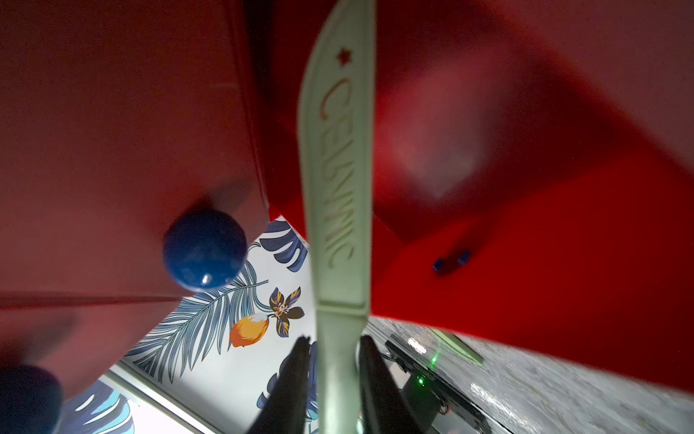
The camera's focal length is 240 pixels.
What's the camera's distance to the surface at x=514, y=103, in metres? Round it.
0.08

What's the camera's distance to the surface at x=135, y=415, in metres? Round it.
0.46

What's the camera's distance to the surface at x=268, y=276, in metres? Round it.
0.57

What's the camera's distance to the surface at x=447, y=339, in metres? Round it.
0.26

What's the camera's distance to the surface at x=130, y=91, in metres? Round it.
0.05

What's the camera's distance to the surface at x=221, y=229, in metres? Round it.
0.09

